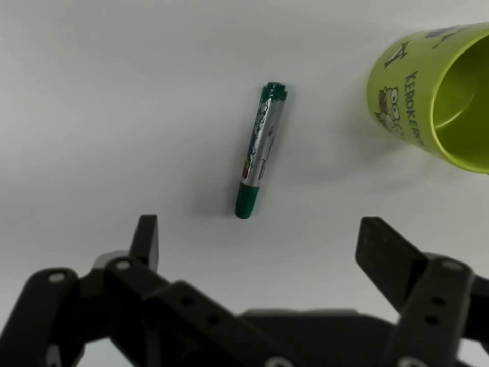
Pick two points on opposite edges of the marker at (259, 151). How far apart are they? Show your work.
Physical size ≈ 12.0 cm
Endpoints: (243, 219), (277, 82)
Size in pixels = √((277 − 243)² + (219 − 82)²) = 141 px
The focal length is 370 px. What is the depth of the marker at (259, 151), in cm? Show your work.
Depth = focal length × physical size / size in pixels = 370 × 12.0 / 141 = 31.5 cm
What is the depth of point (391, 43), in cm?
29.1
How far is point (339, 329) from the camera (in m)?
0.09
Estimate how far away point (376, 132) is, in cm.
31.6
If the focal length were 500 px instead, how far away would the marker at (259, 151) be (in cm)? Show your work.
Depth = focal length × physical size / size in pixels = 500 × 12.0 / 141 = 42.6 cm
